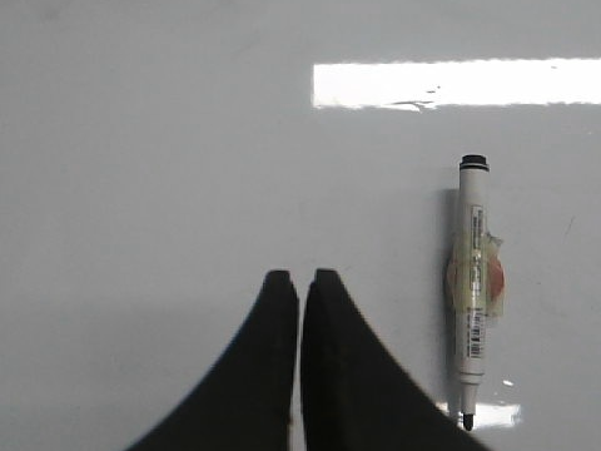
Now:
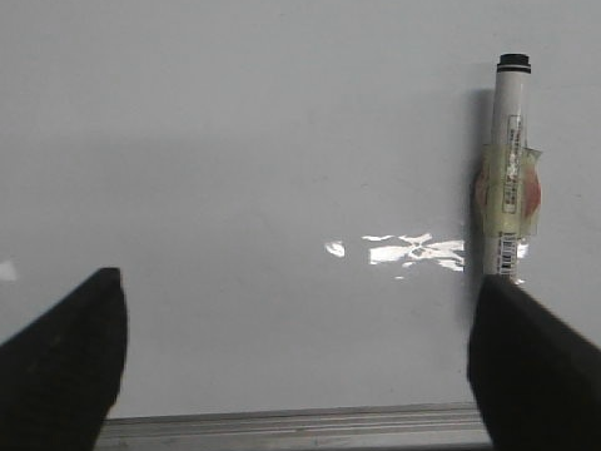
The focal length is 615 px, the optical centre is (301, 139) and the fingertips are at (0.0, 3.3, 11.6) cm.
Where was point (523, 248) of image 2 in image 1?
[492, 330]
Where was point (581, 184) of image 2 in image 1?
[540, 273]
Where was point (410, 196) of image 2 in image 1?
[389, 279]
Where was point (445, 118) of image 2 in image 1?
[419, 212]
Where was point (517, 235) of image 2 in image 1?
[484, 312]
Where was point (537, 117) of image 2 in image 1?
[498, 212]
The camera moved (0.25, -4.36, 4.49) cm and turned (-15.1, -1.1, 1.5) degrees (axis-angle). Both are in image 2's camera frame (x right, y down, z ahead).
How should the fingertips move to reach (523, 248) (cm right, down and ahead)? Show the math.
Match in image 1: (492, 330)
Lens distortion: small
With the camera's turn undone = (492, 330) rotated by (15.1, 1.1, -1.5) degrees = (499, 158)
Parallax in y = 158 − 248 = -90 px
Pixels from centre = 158 − 139 = 19 px
Depth = (focal length × move down − pixels from centre × move ahead) ÷ parallax = (615 × (-4.36) − 19 × 4.49) ÷ (-90) = (-2681.4 − 85.31) ÷ (-90) = -2766.71 ÷ (-90) = 30.7 cm
Right of the camera = (x − centre x) × depth ÷ focal length = (523 − 301) × 30.7 ÷ 615 = 11.1 cm
Down from the camera = (y − centre y) × depth ÷ focal length = (248 − 139) × 30.7 ÷ 615 = 5.4 cm
From the fingertips = (right, down, depth) − fingertips = (11.1, 5.4, 30.7) − (0.0, 3.3, 11.6) = (11.1, 2.1, 19.1) cm
Between the fingers? no
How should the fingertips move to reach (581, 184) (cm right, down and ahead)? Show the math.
Match in image 1: (540, 273)
Lens distortion: small
With the camera's turn undone = (540, 273) rotated by (15.1, 1.1, -1.5) degrees = (550, 103)
Parallax in y = 103 − 184 = -81 px
Pixels from centre = 103 − 139 = -36 px
Depth = (focal length × move down − pixels from centre × move ahead) ÷ parallax = (615 × (-4.36) − (-36) × 4.49) ÷ (-81) = (-2681.4 − (-161.64)) ÷ (-81) = -2519.76 ÷ (-81) = 31.1 cm
Right of the camera ≈ 14.0 cm
Down from the camera ≈ 2.3 cm
From the fingertips = (right, down, depth) − fingertips = (14.0, 2.3, 31.1) − (0.0, 3.3, 11.6) = (14.0, -1.0, 19.5) cm
Between the fingers? no
